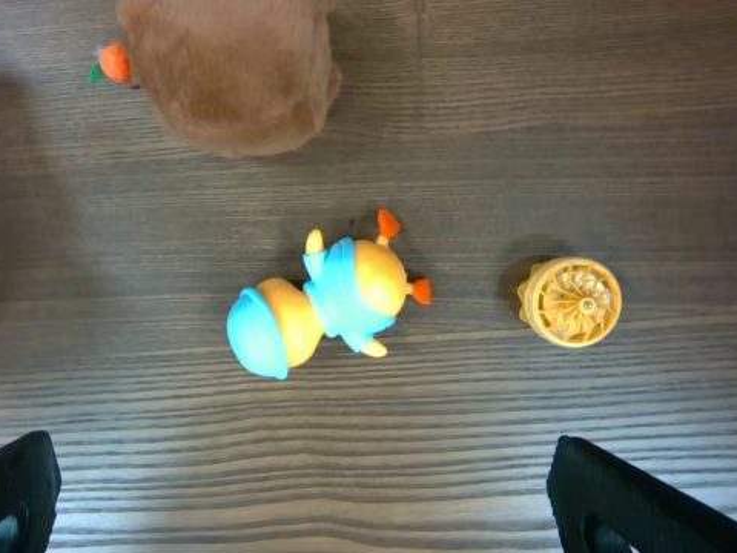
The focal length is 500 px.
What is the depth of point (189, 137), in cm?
23.8
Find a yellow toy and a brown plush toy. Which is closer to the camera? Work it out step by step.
Yellow toy: pixel (568, 292), depth ~ 27.6 cm
Brown plush toy: pixel (238, 76), depth ~ 21.4 cm
Compare the depths: 21.4 < 27.6
Answer: brown plush toy
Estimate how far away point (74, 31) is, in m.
0.30
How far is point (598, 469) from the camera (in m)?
0.08
